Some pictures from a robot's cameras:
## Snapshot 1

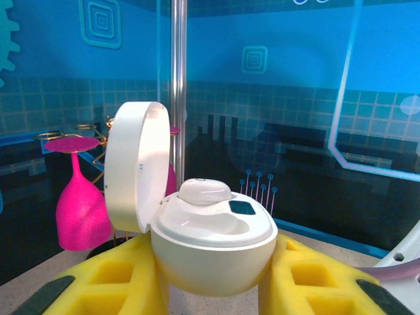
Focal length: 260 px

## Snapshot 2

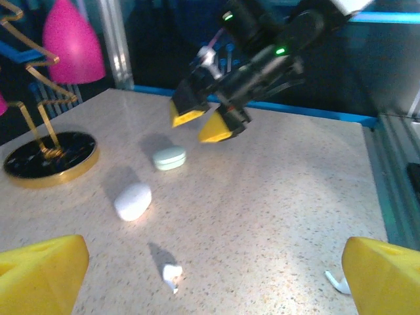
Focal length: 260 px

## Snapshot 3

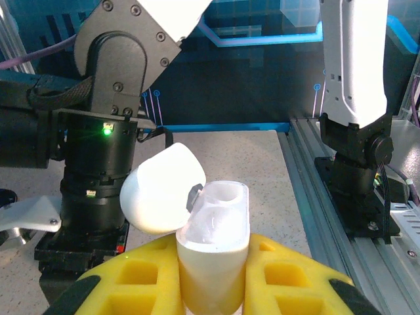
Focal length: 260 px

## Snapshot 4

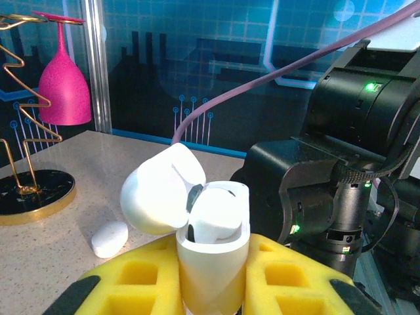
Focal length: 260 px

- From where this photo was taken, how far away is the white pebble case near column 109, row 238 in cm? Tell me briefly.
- It's about 36.2 cm away.
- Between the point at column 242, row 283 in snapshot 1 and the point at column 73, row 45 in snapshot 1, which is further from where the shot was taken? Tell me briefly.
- the point at column 73, row 45 in snapshot 1
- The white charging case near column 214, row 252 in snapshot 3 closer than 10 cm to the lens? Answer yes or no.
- Yes.
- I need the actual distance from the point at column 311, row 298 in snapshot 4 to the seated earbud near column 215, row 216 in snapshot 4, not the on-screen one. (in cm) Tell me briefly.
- Just about 3.0 cm.
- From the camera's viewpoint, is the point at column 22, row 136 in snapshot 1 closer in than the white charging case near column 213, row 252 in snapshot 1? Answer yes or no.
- No.
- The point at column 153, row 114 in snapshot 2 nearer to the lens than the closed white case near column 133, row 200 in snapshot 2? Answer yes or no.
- No.
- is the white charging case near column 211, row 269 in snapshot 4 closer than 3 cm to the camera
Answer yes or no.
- No.
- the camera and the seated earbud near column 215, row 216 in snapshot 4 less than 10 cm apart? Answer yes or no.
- Yes.
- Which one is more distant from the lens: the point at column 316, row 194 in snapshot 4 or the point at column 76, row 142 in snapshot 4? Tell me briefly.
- The point at column 76, row 142 in snapshot 4 lies farther out.
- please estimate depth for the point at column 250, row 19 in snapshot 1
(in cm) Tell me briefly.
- I'd estimate 71.8 cm.
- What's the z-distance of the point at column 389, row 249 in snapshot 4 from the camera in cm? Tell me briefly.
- Its depth is about 39.7 cm.
